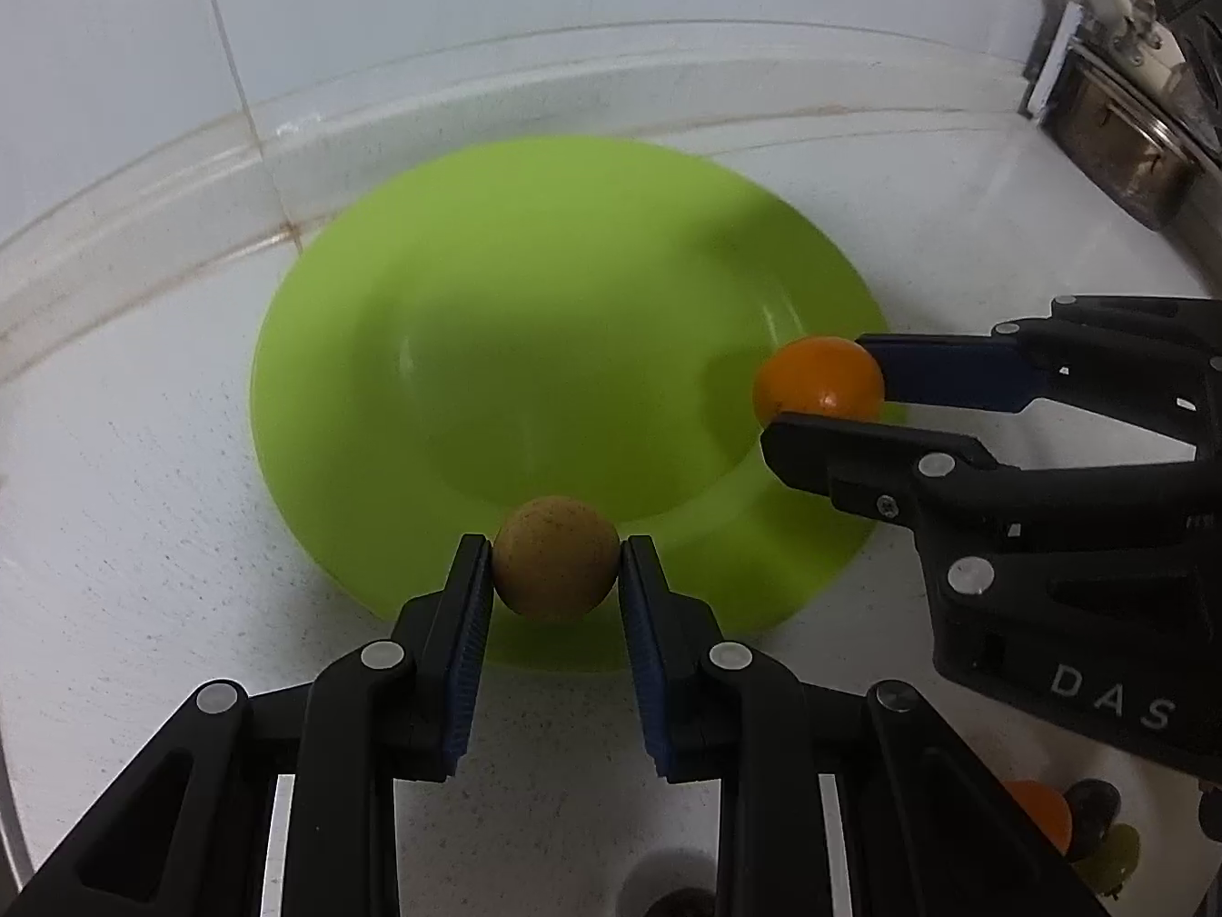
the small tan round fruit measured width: 2.5 cm.
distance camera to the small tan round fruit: 10.2 cm.
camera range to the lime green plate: 19.7 cm.
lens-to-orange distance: 12.3 cm.
